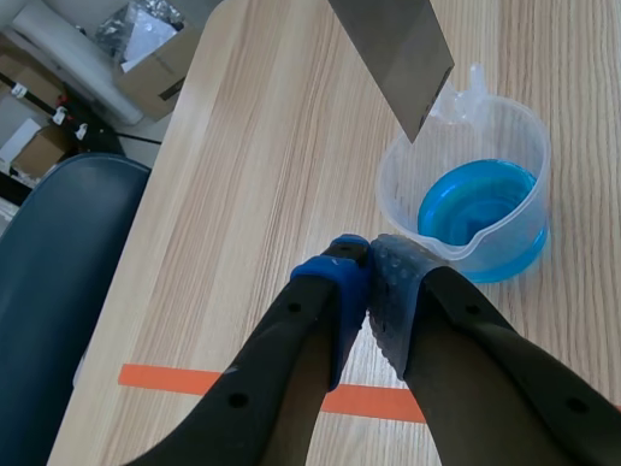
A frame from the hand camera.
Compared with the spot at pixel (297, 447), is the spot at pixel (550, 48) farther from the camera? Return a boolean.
true

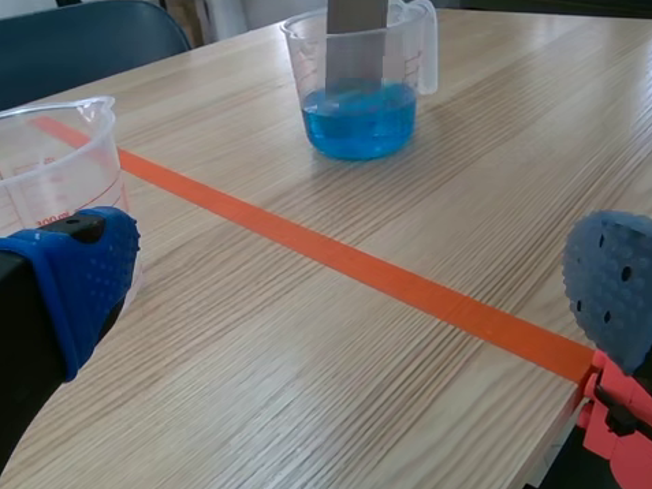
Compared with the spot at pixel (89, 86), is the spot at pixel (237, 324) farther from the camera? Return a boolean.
false

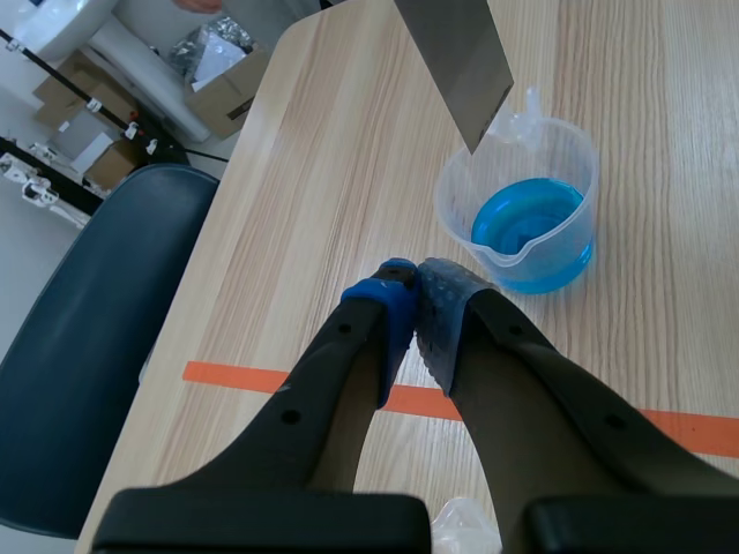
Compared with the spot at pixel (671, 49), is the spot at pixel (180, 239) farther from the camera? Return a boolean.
true

